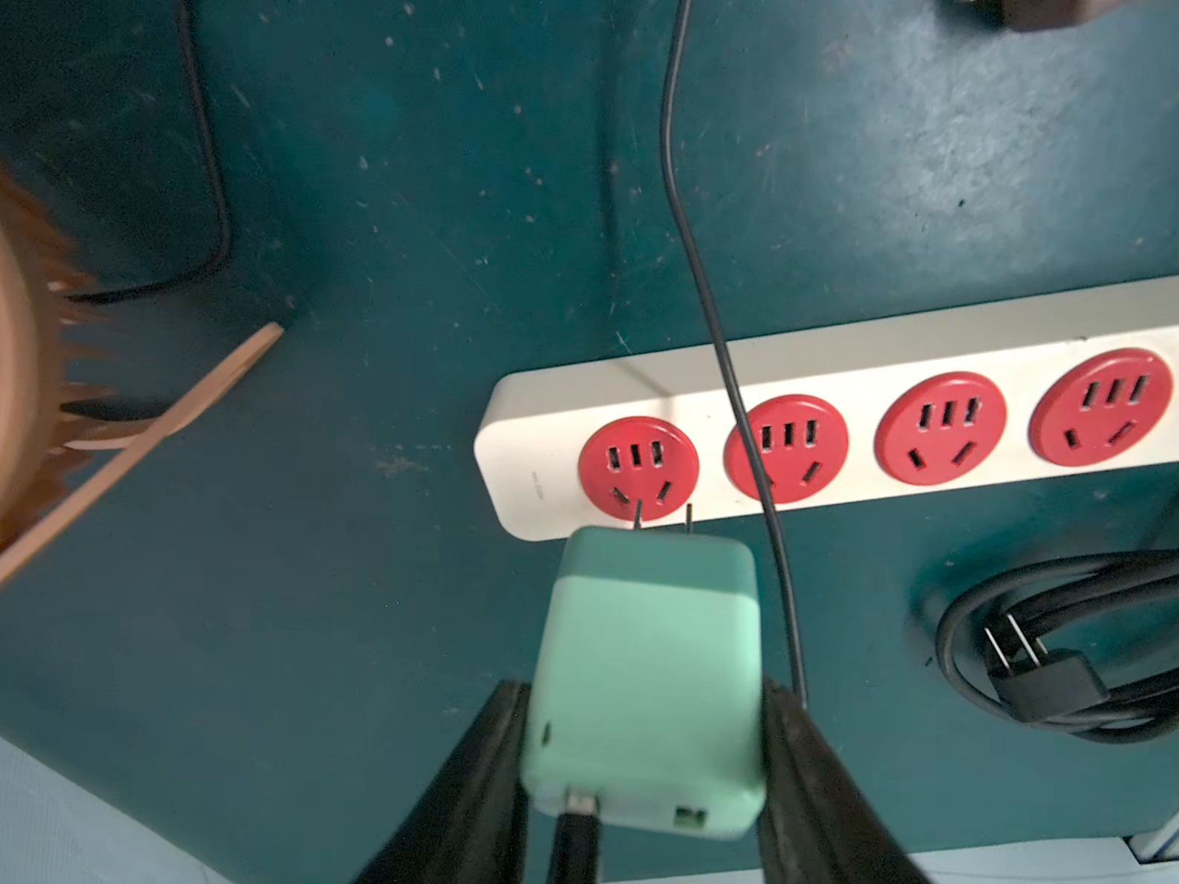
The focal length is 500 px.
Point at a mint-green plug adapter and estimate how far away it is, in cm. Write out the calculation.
Pixel: (644, 704)
Edge pixels: (537, 665), (761, 693)
Size in the image = √((761 − 537)² + (693 − 665)²) = 226 px
Physical size ≈ 3.8 cm
Depth = focal length × physical size ÷ size in the image = 500 × 3.8 ÷ 226 = 8.4 cm
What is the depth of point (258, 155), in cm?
13.0
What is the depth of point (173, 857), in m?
0.353
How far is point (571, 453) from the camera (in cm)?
14.8
